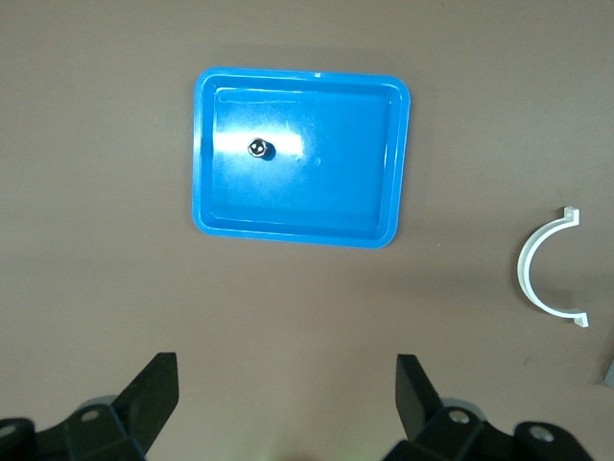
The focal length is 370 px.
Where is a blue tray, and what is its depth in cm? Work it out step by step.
Position in the image: (320, 182)
Opposite edges: (194, 150), (403, 163)
Size in the image = √((403 - 194)² + (163 - 150)²) = 209 px
Physical size ≈ 32.9 cm
Distance = focal length · physical size / size in the image = 370 · 32.9 / 209 = 58.2 cm
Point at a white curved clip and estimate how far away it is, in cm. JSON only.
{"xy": [570, 220], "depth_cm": 57.5}
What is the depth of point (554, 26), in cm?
54.9
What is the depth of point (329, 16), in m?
0.568
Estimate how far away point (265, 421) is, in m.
0.694
